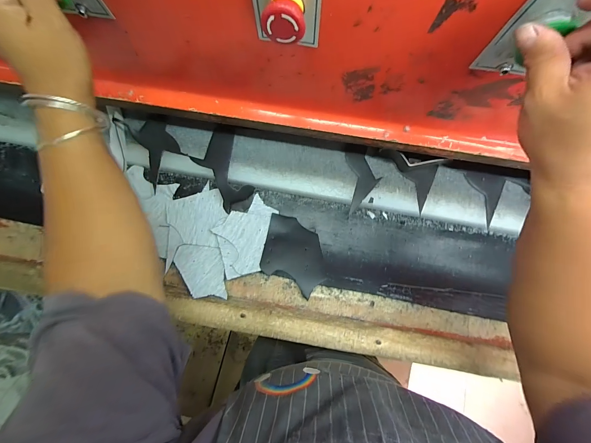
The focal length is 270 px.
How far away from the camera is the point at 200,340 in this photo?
120.6 centimetres

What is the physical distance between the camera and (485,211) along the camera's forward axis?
1.434ft

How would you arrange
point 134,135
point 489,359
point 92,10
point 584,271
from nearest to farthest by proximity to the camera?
point 584,271, point 92,10, point 489,359, point 134,135

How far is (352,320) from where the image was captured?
1.407 feet

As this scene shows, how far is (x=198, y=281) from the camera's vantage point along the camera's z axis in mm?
419

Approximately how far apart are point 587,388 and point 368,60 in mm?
362

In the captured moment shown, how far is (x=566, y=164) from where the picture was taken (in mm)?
197

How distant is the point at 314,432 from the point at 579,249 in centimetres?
24.4

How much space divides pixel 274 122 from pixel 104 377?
1.126 ft

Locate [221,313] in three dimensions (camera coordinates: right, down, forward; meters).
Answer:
(-0.109, 0.135, 0.396)

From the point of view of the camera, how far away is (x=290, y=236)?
0.463m

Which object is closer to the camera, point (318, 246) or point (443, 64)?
point (443, 64)

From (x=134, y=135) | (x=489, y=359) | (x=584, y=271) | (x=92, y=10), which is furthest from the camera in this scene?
(x=134, y=135)

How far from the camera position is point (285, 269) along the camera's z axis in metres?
0.437

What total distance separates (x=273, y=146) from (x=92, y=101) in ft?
0.840

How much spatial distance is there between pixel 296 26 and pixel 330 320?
0.371 metres

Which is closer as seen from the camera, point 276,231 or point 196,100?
point 196,100

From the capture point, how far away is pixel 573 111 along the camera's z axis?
18.2cm

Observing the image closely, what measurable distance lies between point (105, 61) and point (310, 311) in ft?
1.525

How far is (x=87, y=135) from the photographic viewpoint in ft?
0.823

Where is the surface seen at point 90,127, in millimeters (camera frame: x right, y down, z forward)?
(-194, -89, 252)

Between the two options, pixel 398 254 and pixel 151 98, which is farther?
pixel 398 254

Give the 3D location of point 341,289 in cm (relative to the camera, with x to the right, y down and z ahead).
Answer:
(7.6, 11.2, 44.2)
